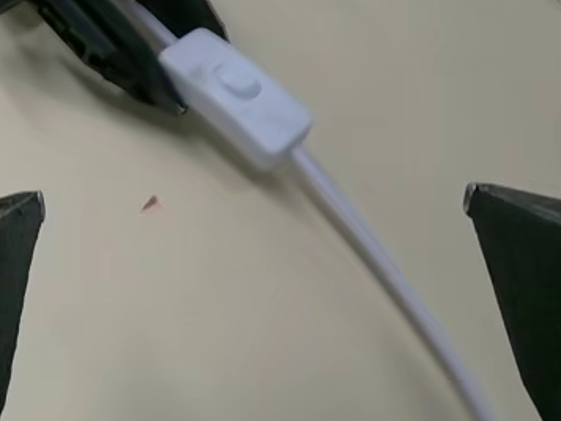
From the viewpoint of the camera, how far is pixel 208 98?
21.3cm

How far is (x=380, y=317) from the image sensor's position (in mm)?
212

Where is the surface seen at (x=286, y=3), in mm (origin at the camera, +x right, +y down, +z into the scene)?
(3, -95, 282)

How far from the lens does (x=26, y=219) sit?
0.092 m

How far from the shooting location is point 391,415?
195 mm

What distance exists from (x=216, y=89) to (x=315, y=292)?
0.077 m

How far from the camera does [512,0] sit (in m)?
0.314

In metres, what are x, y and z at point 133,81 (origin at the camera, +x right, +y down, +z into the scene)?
(-0.053, -0.046, 0.216)

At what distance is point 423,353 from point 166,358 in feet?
0.265

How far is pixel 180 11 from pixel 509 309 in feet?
0.588

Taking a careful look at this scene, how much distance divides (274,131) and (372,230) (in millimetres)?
50

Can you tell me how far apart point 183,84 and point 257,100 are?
0.088 feet

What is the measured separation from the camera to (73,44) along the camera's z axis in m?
0.214

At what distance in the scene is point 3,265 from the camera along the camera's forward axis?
0.267 feet

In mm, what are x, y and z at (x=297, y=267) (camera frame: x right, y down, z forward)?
(5, 19, 217)

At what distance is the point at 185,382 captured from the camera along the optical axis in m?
0.189

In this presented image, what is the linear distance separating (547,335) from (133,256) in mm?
148

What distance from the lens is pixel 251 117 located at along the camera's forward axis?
212 millimetres
